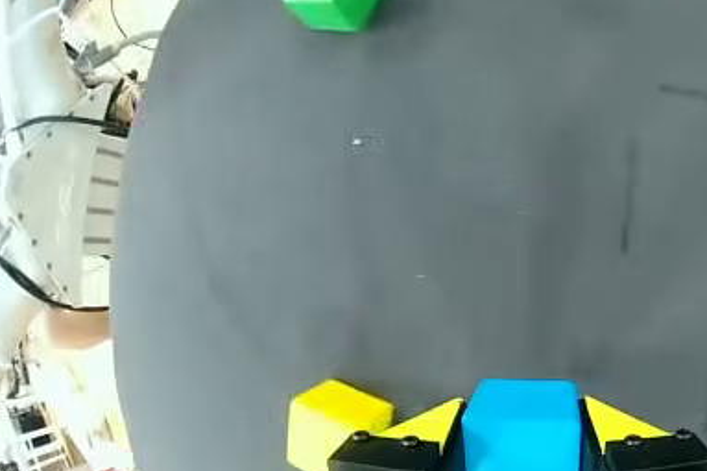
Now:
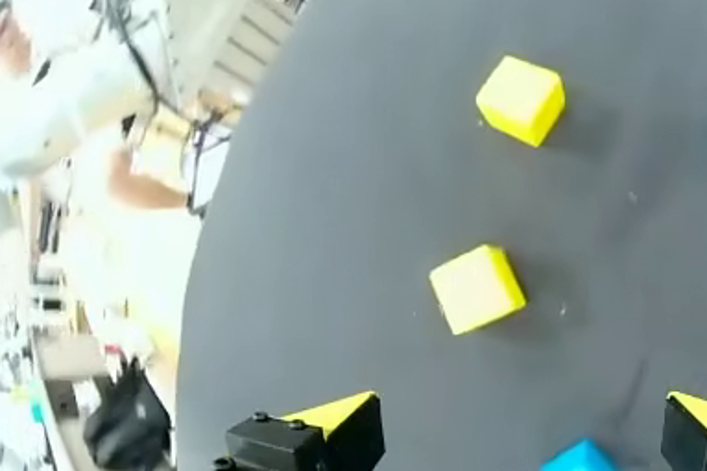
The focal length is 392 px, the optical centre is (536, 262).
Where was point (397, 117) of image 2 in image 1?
[236, 417]
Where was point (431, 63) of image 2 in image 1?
[235, 348]
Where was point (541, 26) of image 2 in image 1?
[328, 281]
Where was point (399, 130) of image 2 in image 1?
[244, 433]
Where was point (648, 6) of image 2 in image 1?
[470, 200]
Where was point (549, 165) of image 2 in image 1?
out of view
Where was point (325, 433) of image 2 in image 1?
on the gripper
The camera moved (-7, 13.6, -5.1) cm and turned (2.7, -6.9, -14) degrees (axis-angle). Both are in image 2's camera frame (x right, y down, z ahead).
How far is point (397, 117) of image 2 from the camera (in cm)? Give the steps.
Same point in image 1: (236, 417)
Lens distortion: too large to triangulate
Depth ~ 21.2 cm
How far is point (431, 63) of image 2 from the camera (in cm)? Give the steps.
Same point in image 1: (235, 348)
Lens distortion: too large to triangulate
Depth ~ 21.1 cm
